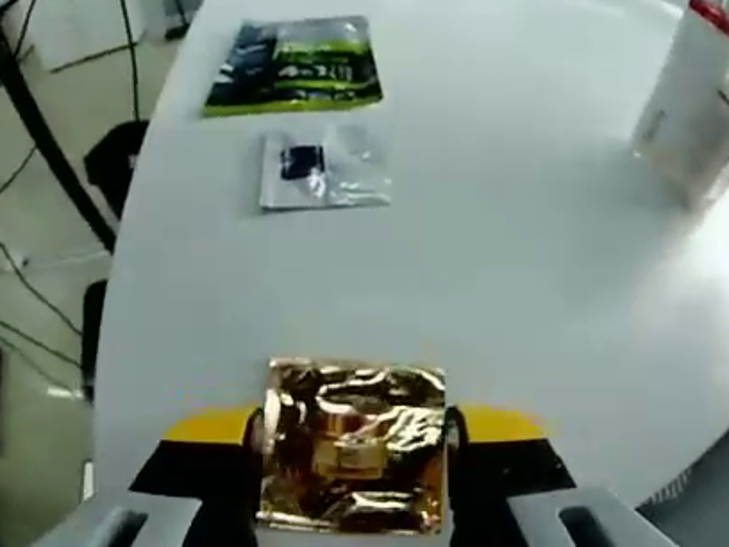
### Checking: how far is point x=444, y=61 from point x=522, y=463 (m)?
approximately 0.279 m

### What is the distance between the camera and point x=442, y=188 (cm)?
approximately 18.5 cm

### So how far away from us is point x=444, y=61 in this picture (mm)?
approximately 258 mm

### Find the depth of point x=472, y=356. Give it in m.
approximately 0.141 m

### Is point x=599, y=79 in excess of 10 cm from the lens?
yep

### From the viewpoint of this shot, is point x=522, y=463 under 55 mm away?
nope

